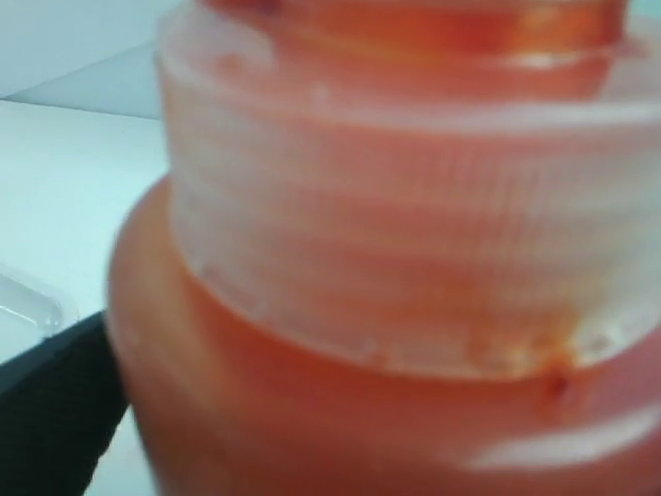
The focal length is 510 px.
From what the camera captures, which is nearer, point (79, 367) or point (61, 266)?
point (79, 367)

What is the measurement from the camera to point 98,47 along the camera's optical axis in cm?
42.4

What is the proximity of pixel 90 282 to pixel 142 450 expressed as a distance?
108mm

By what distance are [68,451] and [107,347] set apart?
0.021 metres

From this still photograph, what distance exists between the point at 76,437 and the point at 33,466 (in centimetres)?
1.4

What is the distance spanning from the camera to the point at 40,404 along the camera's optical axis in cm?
8.6

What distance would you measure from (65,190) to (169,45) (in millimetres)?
154

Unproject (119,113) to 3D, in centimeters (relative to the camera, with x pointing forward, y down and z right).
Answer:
(46.2, -10.3, -19.0)

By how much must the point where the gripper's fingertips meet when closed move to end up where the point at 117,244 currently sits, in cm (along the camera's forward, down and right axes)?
(18.8, -2.3, -13.0)

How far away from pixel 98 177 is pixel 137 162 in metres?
0.032

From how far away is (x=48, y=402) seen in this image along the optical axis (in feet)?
0.290

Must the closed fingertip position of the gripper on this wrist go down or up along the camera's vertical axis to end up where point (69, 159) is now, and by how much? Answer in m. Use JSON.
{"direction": "up", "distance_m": 0.084}

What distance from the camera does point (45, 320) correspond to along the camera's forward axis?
0.793ft

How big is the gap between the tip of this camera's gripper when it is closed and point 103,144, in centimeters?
35.7

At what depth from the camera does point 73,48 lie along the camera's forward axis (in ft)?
1.408

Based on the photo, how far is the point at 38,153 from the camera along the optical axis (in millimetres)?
389

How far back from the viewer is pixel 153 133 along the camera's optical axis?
433 millimetres

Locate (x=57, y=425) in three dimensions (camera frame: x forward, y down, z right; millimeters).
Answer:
(91, 35, -48)

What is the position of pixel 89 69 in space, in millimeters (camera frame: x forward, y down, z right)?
(440, -135, -206)

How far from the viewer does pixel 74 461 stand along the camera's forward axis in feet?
0.319

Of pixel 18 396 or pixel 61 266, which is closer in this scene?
pixel 18 396

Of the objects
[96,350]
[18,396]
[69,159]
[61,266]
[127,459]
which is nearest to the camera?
[18,396]

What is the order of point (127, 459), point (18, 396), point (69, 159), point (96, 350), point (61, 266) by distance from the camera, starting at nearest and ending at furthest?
point (18, 396), point (96, 350), point (127, 459), point (61, 266), point (69, 159)

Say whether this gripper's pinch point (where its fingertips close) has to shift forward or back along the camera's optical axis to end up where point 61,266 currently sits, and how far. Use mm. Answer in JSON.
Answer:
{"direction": "forward", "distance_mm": 159}

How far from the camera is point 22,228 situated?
0.306 m

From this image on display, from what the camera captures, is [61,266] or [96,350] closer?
[96,350]

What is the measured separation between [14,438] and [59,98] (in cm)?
45.7
